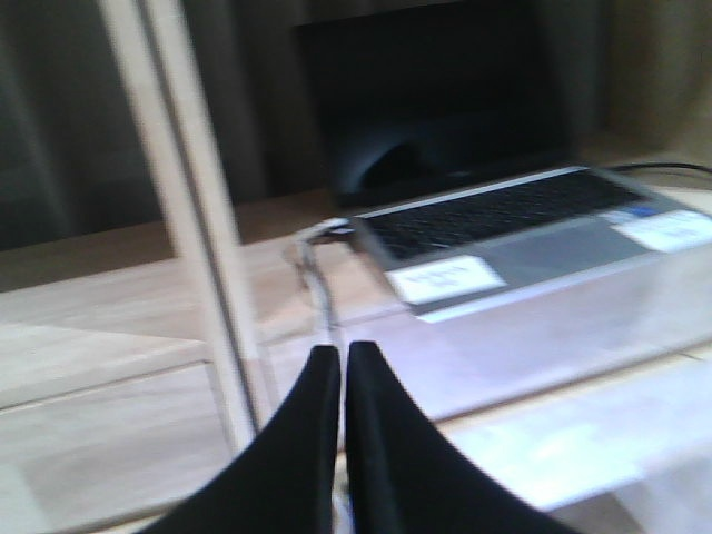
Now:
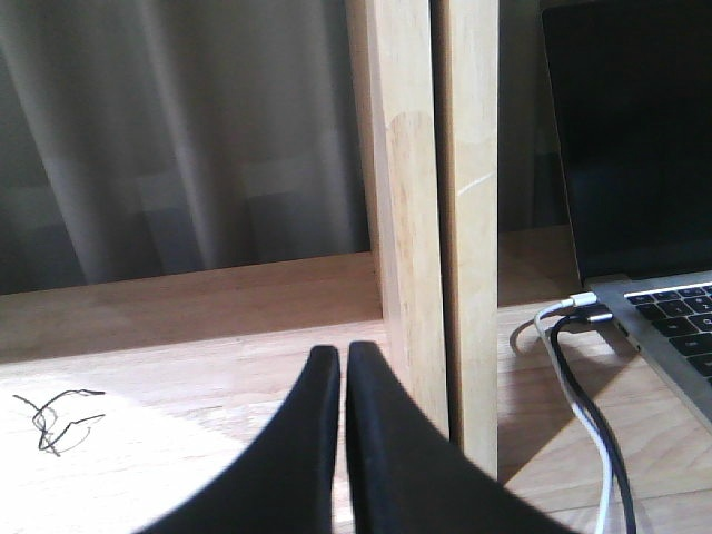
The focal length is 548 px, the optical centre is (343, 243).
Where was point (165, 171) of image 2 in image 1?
[21, 163]
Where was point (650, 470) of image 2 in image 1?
[345, 301]
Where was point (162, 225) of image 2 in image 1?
[23, 209]
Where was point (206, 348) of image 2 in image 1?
[62, 286]
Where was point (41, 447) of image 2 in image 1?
out of view
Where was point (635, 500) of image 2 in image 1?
[333, 316]
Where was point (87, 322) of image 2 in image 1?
out of view
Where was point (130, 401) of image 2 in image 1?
[1, 321]
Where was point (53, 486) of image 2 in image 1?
out of view
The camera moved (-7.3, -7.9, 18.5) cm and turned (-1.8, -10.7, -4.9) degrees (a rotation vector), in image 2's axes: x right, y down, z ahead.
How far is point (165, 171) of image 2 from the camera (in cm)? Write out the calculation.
Match in image 1: (21, 163)
Lens distortion: small
Corrected for the turn = (21, 163) rotated by (1.8, 10.7, 4.9) degrees = (153, 132)
Parallax in y = 132 − 171 = -39 px
Pixels from centre = 132 − 243 = -111 px
Depth = (focal length × move down − pixels from centre × move ahead) / parallax = (548 × (-7.9) − (-111) × 18.5) / (-39) = (-4329.2 − (-2053.5)) / (-39) = -2275.7 / (-39) = 58.4 cm
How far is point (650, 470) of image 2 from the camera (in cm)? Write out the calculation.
Match in image 1: (345, 301)
Lens distortion: small
Corrected for the turn = (345, 301) rotated by (1.8, 10.7, 4.9) degrees = (444, 289)
Parallax in x = 444 − 650 = -206 px
Pixels from centre = 444 − 343 = 101 px
Depth = (focal length × move right − pixels from centre × move ahead) / parallax = (548 × (-7.3) − 101 × 18.5) / (-206) = (-4000.4 − 1868.5) / (-206) = -5868.9 / (-206) = 28.5 cm
